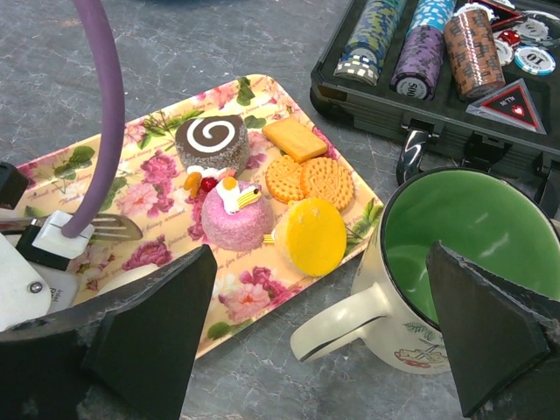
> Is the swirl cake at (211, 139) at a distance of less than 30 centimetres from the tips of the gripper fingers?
Yes.
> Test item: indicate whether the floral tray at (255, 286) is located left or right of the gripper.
Easy: left.
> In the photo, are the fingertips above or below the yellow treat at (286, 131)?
In the photo, the fingertips are below the yellow treat at (286, 131).
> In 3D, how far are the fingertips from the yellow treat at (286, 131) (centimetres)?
21.4 centimetres from the fingertips.
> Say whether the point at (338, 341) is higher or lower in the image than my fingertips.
In the image, the point at (338, 341) appears lower than the fingertips.
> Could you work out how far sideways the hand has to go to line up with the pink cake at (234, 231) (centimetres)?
It comes to 6.4 centimetres left.
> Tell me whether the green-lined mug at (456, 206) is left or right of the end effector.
Right!
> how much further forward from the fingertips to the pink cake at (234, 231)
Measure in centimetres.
I'd say 8.2 centimetres.
